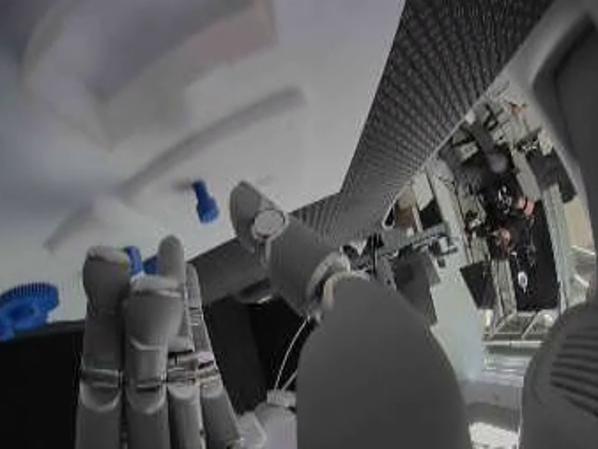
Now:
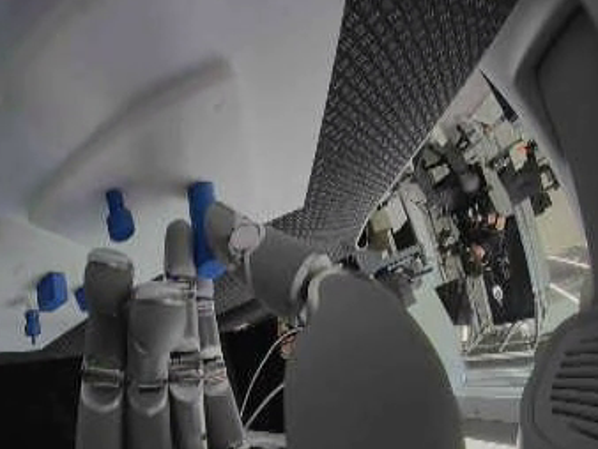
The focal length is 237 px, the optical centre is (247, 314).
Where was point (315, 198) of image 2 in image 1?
[351, 184]
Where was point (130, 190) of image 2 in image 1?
[212, 182]
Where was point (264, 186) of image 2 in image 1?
[310, 177]
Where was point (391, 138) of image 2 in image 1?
[420, 135]
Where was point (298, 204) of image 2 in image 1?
[335, 190]
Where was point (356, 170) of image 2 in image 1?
[388, 161]
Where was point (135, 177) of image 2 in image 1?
[216, 173]
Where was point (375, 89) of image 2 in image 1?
[408, 101]
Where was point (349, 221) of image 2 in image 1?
[378, 204]
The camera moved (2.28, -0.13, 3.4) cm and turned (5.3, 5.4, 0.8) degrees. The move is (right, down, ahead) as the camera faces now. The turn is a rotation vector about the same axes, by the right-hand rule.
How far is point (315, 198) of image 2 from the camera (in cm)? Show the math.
In image 1: (351, 184)
Lens distortion: too large to triangulate
Depth by eye ≈ 23.0 cm
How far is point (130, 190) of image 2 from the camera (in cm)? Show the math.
In image 1: (212, 182)
Lens distortion: too large to triangulate
Depth by eye ≈ 10.8 cm
